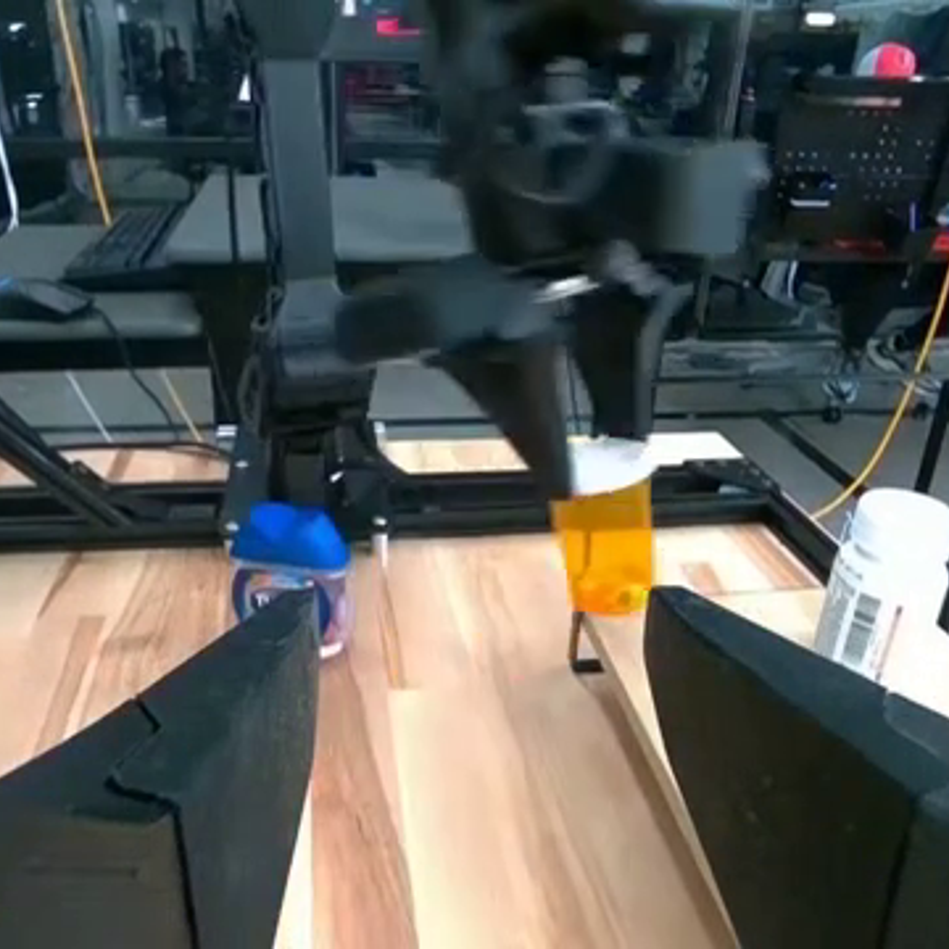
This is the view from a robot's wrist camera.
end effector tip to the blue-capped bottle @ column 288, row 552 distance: 38 cm.
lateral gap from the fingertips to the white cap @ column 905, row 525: Right: 22 cm.
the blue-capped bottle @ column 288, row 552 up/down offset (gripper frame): Down: 15 cm.
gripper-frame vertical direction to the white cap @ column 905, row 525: Down.
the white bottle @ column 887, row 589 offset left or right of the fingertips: Right: 21 cm.
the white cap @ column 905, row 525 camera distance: 40 cm.
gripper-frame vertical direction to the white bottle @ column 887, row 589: Down.
